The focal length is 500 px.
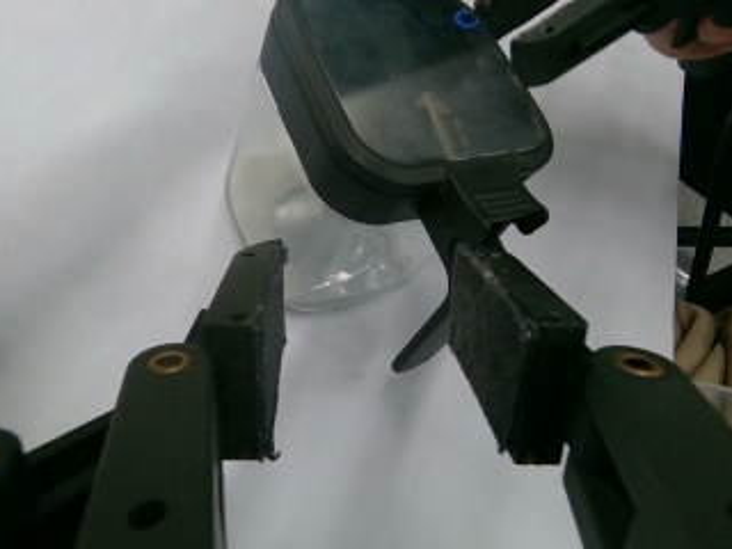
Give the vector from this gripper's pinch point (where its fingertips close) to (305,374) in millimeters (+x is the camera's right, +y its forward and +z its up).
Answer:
(-22, 68, -34)

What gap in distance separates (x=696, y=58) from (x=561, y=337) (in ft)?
0.755

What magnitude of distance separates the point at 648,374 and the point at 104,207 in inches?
6.97

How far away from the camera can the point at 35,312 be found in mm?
152

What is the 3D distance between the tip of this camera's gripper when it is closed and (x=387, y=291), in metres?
0.100

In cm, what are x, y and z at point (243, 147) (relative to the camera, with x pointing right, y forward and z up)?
(-5.4, 21.4, 5.6)

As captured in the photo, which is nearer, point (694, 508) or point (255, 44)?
point (694, 508)

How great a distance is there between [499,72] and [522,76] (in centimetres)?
4.4

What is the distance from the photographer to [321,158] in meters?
0.129

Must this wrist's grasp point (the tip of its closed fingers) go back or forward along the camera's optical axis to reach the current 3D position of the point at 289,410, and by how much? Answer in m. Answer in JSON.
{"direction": "forward", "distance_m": 0.060}

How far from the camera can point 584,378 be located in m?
0.073

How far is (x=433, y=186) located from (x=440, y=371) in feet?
0.327

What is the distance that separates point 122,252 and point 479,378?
0.137 metres

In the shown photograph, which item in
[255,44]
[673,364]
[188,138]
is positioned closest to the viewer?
[673,364]

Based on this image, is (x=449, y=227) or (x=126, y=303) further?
(x=126, y=303)

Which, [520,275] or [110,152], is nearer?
[520,275]

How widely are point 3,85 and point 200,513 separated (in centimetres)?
20.9

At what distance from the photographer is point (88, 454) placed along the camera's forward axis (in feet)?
0.217

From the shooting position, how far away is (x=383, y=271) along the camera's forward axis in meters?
0.215

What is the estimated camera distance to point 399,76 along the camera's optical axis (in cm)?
13.6

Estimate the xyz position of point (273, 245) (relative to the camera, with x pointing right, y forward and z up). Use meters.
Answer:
(-0.021, 0.111, 0.006)

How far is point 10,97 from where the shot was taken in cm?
18.1

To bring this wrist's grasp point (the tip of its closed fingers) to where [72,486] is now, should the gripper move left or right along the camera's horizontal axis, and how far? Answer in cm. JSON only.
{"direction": "left", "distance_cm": 3.8}

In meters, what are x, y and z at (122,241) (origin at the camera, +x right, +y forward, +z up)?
(-0.089, 0.174, 0.012)

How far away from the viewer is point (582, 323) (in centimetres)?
7.5

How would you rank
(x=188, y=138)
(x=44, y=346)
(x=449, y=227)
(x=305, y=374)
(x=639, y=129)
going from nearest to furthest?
(x=449, y=227) → (x=44, y=346) → (x=305, y=374) → (x=188, y=138) → (x=639, y=129)

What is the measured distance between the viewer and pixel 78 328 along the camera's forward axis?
15.5 cm
